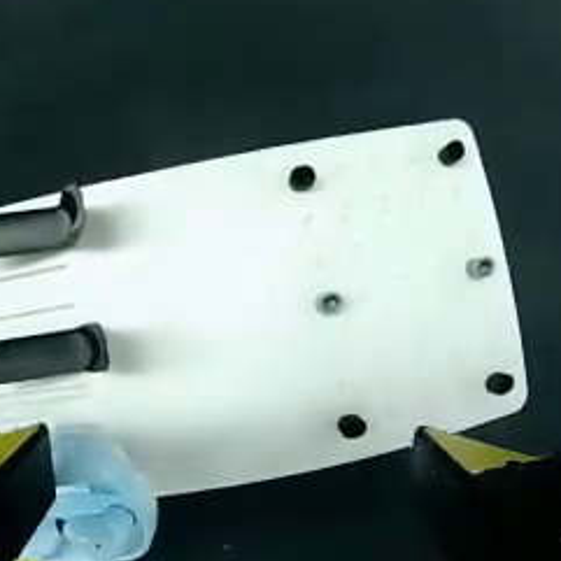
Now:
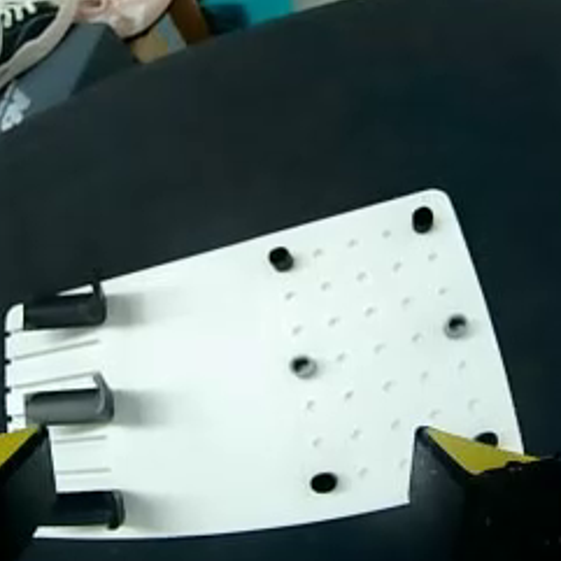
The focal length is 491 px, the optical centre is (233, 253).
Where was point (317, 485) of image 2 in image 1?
[345, 428]
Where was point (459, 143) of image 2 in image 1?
[478, 75]
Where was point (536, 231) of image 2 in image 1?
[544, 179]
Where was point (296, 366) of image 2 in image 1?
[322, 303]
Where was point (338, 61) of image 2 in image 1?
out of view
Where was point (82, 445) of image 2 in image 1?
[61, 397]
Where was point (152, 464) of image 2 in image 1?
[152, 415]
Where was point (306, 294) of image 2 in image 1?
[327, 221]
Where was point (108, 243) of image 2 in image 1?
[67, 144]
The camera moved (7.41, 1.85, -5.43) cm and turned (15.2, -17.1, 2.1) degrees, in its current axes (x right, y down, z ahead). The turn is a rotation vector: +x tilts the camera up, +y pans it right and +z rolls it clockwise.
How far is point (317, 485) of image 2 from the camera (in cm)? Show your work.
Same point in image 1: (345, 428)
Lens distortion: too large to triangulate
Estimated depth ≈ 21.6 cm
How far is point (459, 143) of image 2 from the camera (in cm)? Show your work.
Same point in image 1: (478, 75)
Lens distortion: too large to triangulate
Estimated depth ≈ 27.1 cm
